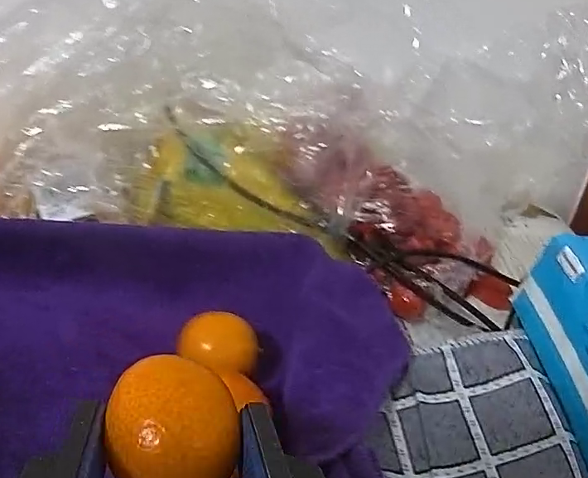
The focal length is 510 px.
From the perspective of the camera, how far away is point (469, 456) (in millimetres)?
208

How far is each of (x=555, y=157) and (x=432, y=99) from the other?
11.3 cm

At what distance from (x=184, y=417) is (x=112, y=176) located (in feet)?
0.692

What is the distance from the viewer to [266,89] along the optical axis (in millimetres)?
262

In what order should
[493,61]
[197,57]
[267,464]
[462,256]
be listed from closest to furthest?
[267,464]
[197,57]
[462,256]
[493,61]

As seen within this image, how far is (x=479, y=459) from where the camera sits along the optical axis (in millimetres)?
207

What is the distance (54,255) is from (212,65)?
0.439ft

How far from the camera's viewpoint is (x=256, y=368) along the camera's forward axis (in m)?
0.223

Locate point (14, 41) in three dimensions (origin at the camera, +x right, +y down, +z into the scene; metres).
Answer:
(-0.175, -0.136, 0.283)

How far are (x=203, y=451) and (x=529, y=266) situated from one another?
1.104ft

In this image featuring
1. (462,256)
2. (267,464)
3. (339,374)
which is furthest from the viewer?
(462,256)

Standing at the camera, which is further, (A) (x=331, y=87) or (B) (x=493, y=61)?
(B) (x=493, y=61)

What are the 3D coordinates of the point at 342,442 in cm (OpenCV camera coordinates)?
(1.9, 6.8, 16.4)

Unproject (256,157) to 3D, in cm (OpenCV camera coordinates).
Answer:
(-2.0, -4.5, 28.5)

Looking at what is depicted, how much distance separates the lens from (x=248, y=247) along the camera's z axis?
255mm

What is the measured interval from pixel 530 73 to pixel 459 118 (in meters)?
0.069

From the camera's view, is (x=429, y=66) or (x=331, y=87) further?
(x=429, y=66)

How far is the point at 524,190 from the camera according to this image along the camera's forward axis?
0.406 meters

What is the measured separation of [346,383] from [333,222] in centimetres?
10.8

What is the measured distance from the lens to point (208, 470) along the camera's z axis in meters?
0.098

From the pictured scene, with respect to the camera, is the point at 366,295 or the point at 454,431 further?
the point at 366,295

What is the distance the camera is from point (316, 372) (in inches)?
8.09

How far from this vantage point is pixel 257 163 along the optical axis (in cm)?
28.7
